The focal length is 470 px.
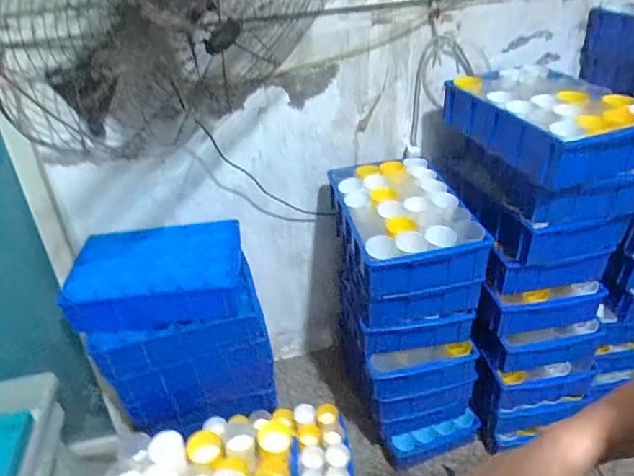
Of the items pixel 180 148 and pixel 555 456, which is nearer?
pixel 555 456

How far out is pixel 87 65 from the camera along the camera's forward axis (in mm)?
1037

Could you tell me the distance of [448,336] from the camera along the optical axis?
111.5 cm

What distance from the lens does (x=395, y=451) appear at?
4.234 ft

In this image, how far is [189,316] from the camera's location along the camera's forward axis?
1.101 meters

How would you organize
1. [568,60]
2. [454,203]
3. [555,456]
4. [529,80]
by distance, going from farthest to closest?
1. [568,60]
2. [529,80]
3. [454,203]
4. [555,456]

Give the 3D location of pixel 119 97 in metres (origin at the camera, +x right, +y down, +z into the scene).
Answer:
(-0.467, -0.332, 1.115)

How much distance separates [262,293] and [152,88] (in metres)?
0.712

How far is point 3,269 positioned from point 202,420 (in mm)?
659

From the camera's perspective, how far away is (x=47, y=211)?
46.28 inches

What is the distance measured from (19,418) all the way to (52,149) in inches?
24.89

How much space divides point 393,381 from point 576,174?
61.4 cm

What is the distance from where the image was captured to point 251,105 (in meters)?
1.161

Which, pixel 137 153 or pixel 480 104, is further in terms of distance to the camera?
pixel 137 153

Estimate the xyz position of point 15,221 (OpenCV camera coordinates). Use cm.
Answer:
(-76.2, -4.1, 119.4)

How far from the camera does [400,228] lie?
0.996 metres

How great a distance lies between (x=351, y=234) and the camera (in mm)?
1063

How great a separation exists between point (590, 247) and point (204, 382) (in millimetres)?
1006

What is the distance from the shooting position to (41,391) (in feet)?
2.932

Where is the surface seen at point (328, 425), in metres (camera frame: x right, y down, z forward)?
(0.032, 0.501, 1.265)

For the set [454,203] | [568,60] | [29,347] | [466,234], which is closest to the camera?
[466,234]

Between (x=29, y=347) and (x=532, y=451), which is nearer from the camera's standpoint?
(x=532, y=451)

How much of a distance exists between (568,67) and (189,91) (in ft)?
4.004
